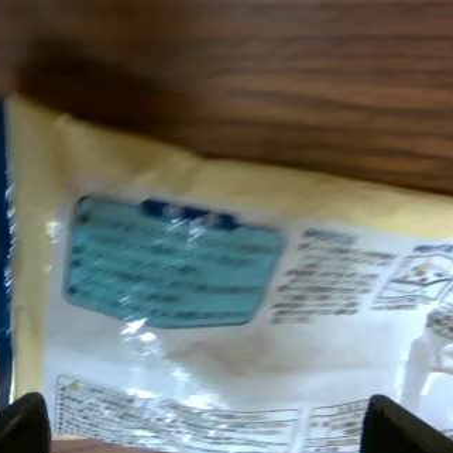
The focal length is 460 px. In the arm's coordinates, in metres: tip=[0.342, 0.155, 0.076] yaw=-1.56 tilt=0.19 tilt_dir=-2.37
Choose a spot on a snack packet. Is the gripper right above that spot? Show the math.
Snack packet: pixel (215, 295)
Going straight down, the gripper lands at: (178, 254)
Error right in the image: about 0.012 m
Error up in the image: about -0.017 m
Image right, in the arm's axes = (cos(yaw), sin(yaw)) = (cos(-1.56), sin(-1.56)) = (0.011, -1.000)
Image up, in the arm's axes = (-sin(yaw), cos(yaw)) = (1.000, 0.011)
Move = error right * image right + error up * image up = 0.012 * (0.011, -1.000) + (-0.017) * (1.000, 0.011) = (-0.017, -0.012) m
Target = tip + move = (0.342, 0.155) + (-0.017, -0.012) = (0.325, 0.143) m
Length of the move = sqrt((-0.017)^2 + (-0.012)^2) = 0.021 m
Lined up (within 0.02 m)? 0.021 >= 0.02, so no
